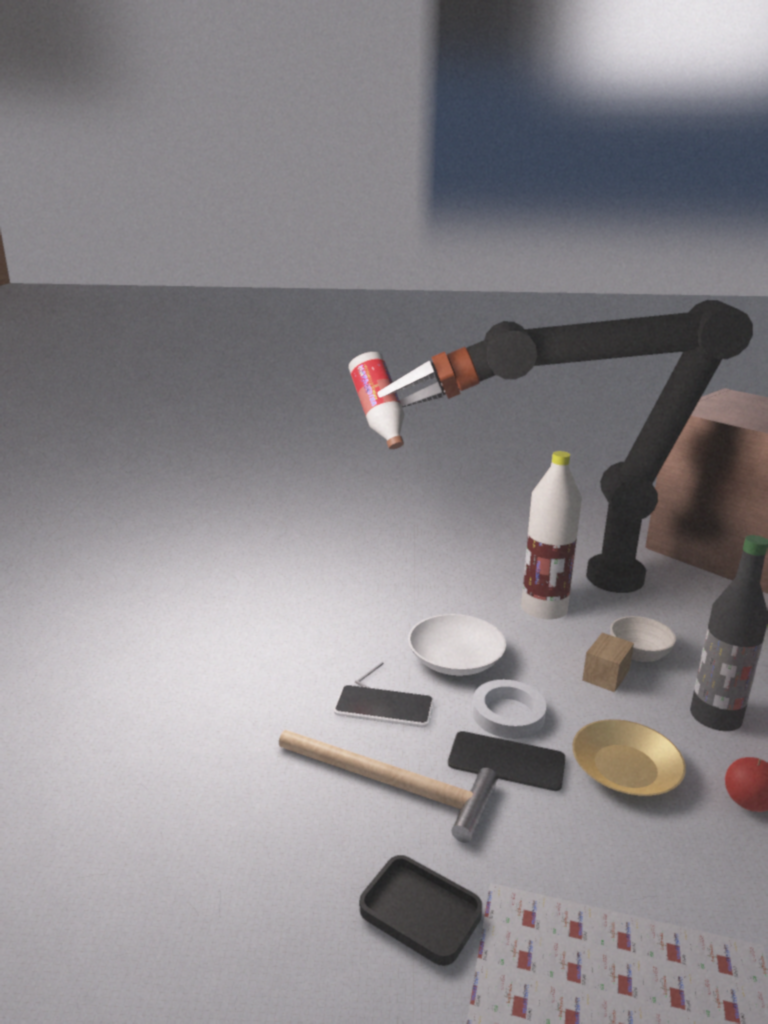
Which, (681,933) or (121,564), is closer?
(681,933)

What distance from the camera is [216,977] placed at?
31.12 inches

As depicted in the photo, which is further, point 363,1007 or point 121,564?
point 121,564

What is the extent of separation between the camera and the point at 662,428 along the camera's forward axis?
1404 millimetres

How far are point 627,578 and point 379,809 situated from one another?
29.40 inches

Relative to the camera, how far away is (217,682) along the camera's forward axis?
4.077ft

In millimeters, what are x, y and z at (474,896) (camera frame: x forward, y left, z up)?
(864, -102, -433)

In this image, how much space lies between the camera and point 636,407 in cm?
272.3

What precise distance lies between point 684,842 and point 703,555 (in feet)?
2.564

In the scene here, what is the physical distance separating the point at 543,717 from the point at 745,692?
29.5 cm

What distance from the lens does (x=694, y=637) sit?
1.379 metres

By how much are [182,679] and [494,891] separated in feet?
1.984

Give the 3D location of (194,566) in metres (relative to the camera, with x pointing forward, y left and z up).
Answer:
(1.602, 0.396, -0.114)

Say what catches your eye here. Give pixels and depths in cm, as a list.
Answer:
- bowl (456, 644): 134.3 cm
- phone (508, 760): 107.4 cm

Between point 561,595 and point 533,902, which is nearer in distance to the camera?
point 533,902

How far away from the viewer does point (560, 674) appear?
127.3cm

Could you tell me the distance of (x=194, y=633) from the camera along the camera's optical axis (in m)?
1.372

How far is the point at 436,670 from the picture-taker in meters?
1.244
